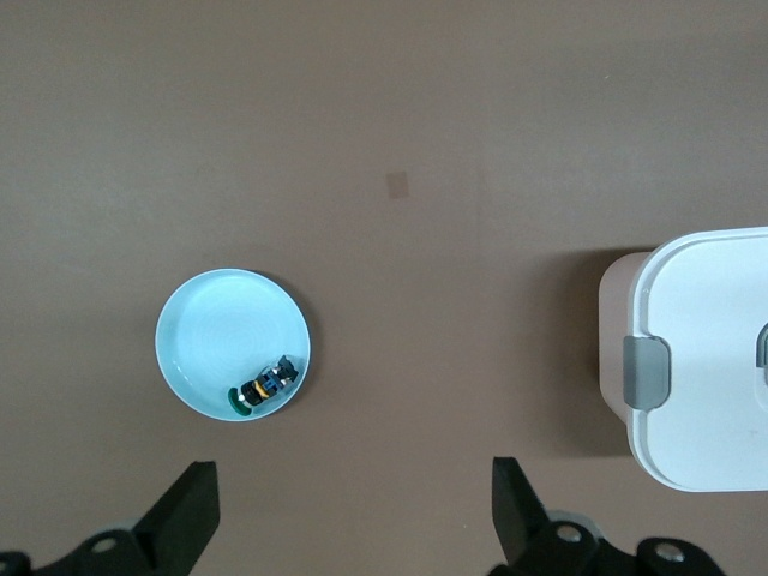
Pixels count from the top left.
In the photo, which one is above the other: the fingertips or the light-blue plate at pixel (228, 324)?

The light-blue plate at pixel (228, 324).

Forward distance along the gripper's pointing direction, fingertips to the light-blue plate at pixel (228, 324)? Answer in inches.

About 15.7 inches.

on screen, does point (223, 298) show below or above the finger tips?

Above.

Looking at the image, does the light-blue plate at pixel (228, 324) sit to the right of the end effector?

No.

